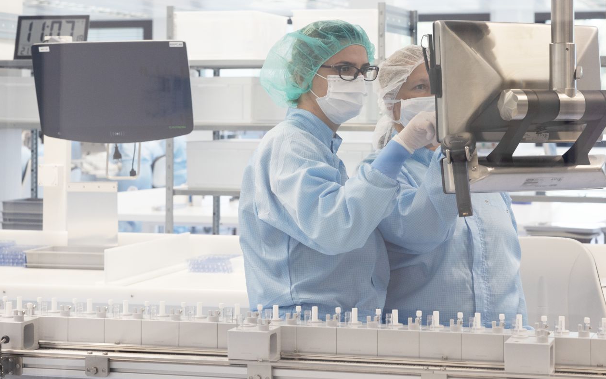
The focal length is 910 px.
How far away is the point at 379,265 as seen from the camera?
2.03 m

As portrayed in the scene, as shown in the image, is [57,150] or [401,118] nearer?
[401,118]

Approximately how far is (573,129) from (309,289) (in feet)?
2.36

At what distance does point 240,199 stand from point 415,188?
0.38 m

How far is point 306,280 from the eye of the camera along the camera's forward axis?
1.92 m

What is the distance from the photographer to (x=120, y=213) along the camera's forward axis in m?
6.39

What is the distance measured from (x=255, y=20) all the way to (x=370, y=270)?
2688 millimetres

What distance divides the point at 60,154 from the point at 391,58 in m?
1.66

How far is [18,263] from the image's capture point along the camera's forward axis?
3506mm

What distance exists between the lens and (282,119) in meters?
4.51

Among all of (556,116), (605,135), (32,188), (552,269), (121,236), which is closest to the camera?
(556,116)

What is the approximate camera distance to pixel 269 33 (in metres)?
4.55

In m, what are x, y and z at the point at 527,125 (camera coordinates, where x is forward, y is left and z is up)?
(1.36, -0.33, 0.09)

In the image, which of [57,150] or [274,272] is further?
[57,150]

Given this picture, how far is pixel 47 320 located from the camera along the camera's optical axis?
5.71 ft

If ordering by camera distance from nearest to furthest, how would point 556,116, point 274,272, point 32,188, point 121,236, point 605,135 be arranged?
point 556,116
point 274,272
point 121,236
point 605,135
point 32,188

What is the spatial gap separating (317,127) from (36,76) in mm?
1371

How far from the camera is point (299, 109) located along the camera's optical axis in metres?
2.07

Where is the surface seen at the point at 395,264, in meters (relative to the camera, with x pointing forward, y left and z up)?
(2.09, -0.21, -0.17)

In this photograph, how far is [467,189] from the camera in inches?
56.1

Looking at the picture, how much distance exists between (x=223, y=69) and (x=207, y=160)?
63 cm

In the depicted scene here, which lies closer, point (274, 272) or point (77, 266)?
point (274, 272)

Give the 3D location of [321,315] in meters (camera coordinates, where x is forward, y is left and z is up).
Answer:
(1.93, -0.04, -0.27)
